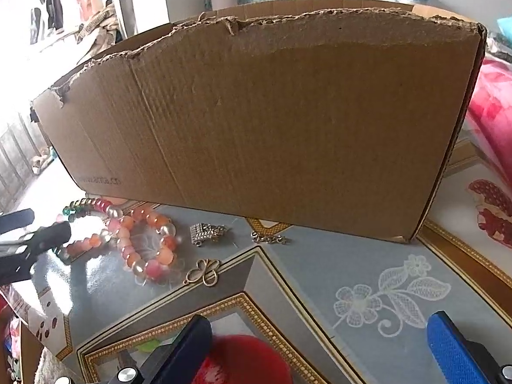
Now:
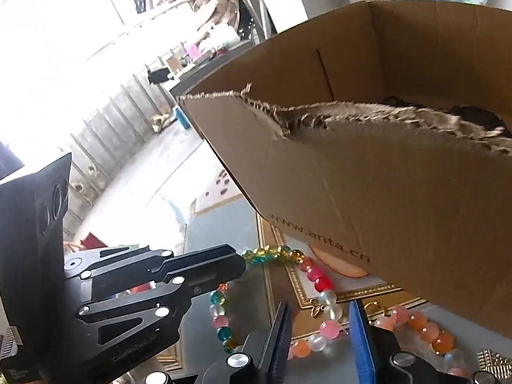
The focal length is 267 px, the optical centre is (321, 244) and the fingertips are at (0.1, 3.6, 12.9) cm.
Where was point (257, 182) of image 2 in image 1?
[67, 151]
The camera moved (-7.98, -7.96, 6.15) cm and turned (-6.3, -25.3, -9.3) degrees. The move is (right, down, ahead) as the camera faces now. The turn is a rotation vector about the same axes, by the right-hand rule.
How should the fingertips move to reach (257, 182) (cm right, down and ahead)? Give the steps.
In image 1: (67, 151)
Lens distortion: too large to triangulate
Estimated depth ~ 12.2 cm
Right of the camera ~ -3.0 cm
Down from the camera ~ -3.0 cm
Offset = (right, down, depth) - fingertips = (-3.0, -3.0, 12.2) - (0.1, 3.6, 12.9) = (-3.1, -6.6, -0.7) cm
Would closing now pinch that exact spot? no
